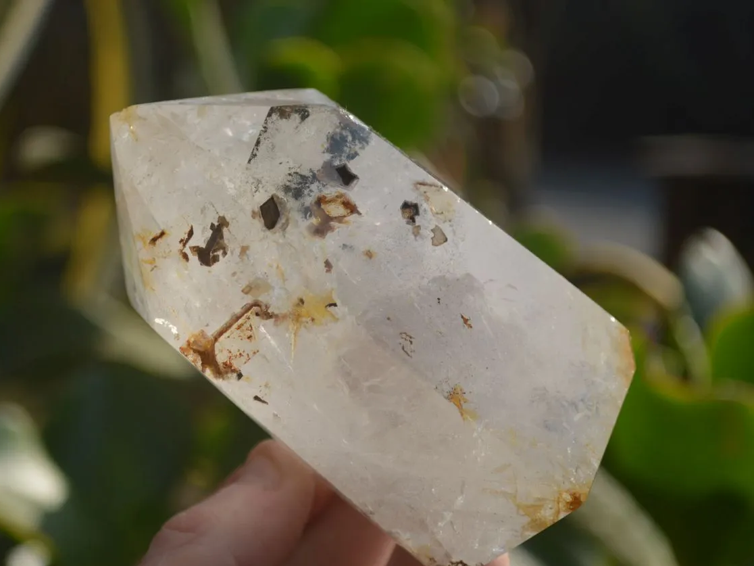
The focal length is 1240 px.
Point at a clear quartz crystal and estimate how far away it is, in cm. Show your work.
Pixel: (369, 320)
Endpoints: (119, 113), (584, 497)
Size in pixels = √((584 − 119)² + (497 − 113)²) = 603 px
True size ≈ 9.7 cm
Depth = focal length × true size ÷ size in pixels = 1240 × 9.7 ÷ 603 = 19.9 cm
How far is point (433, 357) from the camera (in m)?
0.197
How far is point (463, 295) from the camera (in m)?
0.197
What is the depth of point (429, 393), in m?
0.198
